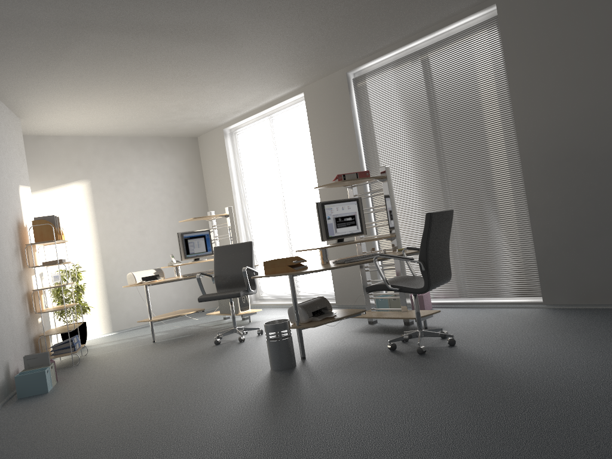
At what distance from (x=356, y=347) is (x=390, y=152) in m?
2.63

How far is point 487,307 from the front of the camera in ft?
17.8

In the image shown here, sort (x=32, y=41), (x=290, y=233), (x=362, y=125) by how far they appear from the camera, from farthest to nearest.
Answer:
(x=290, y=233) → (x=362, y=125) → (x=32, y=41)

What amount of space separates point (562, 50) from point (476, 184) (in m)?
1.47

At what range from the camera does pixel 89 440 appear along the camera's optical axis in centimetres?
317

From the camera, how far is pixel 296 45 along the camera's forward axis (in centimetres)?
552

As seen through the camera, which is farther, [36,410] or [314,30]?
[314,30]

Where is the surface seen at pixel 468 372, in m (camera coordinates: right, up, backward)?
(1.04, -0.91, -3.37)

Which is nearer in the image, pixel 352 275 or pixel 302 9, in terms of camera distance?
pixel 302 9

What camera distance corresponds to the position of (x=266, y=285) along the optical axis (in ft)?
28.0

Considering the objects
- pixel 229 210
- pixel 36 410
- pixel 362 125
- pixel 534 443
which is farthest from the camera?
pixel 229 210

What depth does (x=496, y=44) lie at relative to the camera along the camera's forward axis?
5.16 m

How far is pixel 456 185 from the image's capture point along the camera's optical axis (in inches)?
222

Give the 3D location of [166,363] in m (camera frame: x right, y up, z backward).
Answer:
(-1.34, -1.29, -5.10)

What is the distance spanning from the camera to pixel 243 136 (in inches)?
328

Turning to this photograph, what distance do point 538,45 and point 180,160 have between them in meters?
5.94

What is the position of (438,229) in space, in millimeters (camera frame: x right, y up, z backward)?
(1011, -2, -4048)

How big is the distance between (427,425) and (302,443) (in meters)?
0.62

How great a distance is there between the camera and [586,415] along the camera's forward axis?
2.45 meters

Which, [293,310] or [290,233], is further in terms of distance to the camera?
[290,233]

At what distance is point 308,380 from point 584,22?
12.3 ft

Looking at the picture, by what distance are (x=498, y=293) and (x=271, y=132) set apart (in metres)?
4.15

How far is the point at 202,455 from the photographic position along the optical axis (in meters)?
2.66
